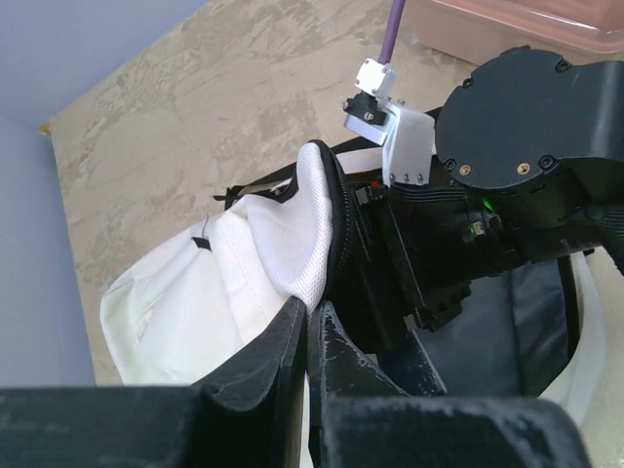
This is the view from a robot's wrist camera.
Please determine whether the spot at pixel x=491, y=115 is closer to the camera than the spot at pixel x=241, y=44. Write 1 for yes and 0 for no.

1

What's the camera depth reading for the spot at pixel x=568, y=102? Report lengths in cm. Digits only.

13.7

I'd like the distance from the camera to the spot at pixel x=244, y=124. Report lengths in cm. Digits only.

53.0

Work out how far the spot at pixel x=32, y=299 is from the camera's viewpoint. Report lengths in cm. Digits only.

54.8

